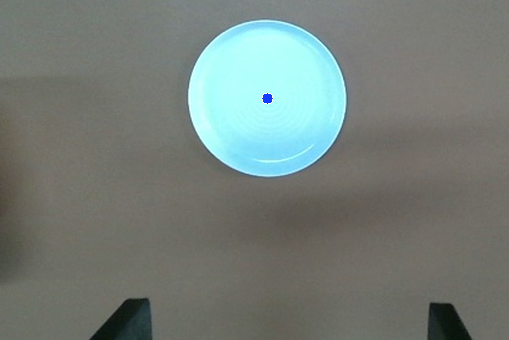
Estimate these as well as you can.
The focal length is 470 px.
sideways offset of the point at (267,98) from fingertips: 54 millimeters left
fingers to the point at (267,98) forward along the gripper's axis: 415 millimeters
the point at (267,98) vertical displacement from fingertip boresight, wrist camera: 64 millimeters up
